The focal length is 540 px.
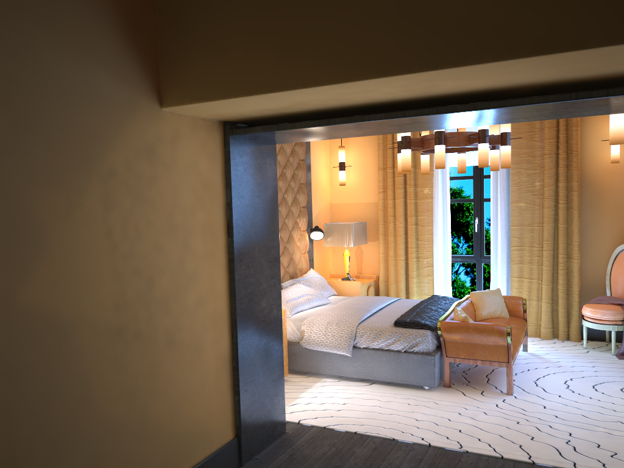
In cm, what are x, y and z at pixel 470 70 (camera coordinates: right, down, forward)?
(65, -72, 222)

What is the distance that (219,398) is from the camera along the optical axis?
131 inches

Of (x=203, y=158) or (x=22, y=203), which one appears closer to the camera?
(x=22, y=203)

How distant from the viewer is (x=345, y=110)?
3.07m

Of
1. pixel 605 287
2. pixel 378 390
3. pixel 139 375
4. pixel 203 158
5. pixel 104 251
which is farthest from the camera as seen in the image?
pixel 605 287

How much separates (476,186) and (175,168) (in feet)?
16.4

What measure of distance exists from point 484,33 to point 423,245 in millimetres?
5030

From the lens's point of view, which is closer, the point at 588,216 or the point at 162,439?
the point at 162,439

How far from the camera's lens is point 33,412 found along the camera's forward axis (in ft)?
7.17

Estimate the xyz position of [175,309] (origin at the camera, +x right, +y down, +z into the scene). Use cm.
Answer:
(-75, 35, 296)

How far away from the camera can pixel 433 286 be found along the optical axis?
7008 mm

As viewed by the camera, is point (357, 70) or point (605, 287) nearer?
point (357, 70)

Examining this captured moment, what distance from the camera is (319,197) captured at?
7368 mm

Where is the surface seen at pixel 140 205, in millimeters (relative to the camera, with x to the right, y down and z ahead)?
(-862, -202, 2714)

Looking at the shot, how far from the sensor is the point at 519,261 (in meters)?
6.51

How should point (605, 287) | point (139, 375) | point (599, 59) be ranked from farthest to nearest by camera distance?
point (605, 287) → point (139, 375) → point (599, 59)

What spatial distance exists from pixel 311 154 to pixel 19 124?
5210 mm

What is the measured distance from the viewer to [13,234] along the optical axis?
2.11m

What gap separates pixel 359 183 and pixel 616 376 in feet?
12.8

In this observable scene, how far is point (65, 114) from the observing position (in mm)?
2316

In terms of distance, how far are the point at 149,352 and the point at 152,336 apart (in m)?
0.08

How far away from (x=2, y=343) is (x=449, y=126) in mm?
2539

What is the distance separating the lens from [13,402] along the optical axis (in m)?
2.11
